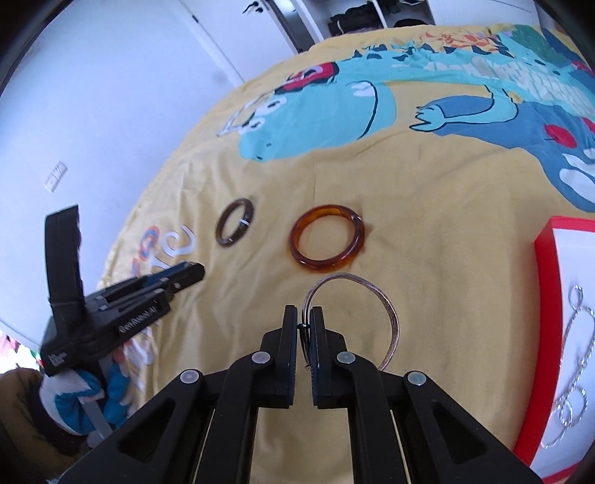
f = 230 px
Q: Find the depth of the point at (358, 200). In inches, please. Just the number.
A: 8.9
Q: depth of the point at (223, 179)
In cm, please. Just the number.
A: 37.8
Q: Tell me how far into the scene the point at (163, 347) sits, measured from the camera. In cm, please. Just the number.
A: 25.4
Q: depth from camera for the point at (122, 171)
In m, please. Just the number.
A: 1.079
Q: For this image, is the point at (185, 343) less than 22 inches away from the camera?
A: Yes
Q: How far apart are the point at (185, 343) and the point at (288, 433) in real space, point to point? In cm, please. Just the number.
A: 16.8
